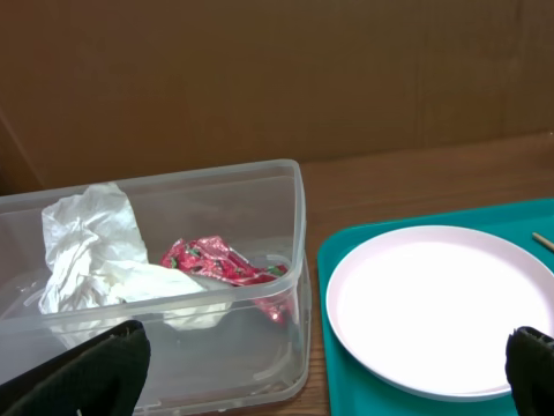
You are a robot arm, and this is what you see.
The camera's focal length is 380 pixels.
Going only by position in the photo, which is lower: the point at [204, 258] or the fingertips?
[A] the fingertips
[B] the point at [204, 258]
A
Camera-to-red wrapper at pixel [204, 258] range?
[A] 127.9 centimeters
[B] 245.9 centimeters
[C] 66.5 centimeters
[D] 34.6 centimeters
D
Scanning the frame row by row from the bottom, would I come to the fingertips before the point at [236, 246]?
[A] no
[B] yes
B
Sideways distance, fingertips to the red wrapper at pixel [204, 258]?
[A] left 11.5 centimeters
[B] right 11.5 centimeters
A
